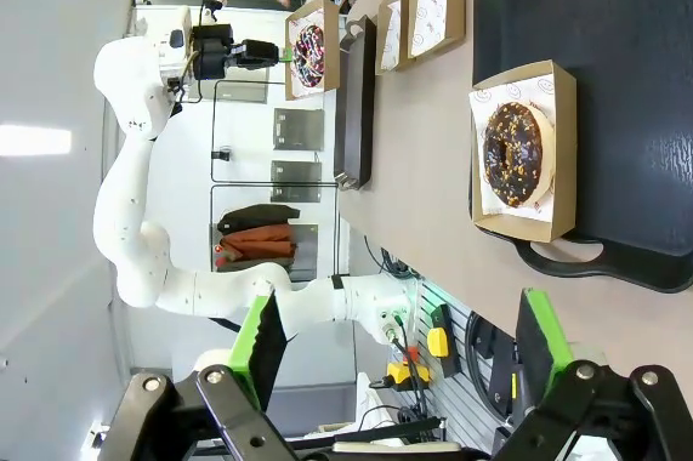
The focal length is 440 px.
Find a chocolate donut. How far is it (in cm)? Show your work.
Location: (518, 148)
Edges: (518, 103), (518, 206)
Apparent size = 206 - 103 = 103 px
Real size ≈ 9.1 cm
Distance = focal length · real size / apparent size = 440 · 9.1 / 103 = 38.9 cm
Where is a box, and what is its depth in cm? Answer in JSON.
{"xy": [518, 227], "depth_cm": 37.8}
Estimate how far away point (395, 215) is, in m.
0.80
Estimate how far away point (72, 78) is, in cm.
262.1
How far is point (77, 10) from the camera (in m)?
2.51
